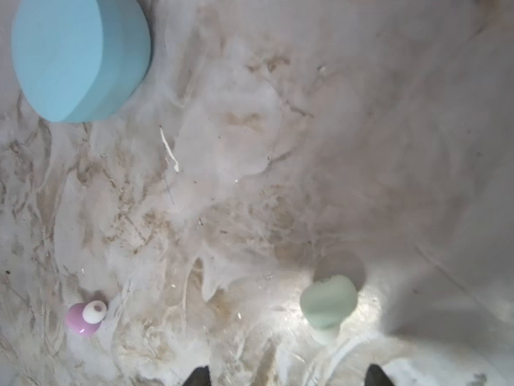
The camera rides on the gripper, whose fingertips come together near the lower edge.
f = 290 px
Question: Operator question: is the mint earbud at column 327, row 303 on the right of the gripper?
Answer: Yes

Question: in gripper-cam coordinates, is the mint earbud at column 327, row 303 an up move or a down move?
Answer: up

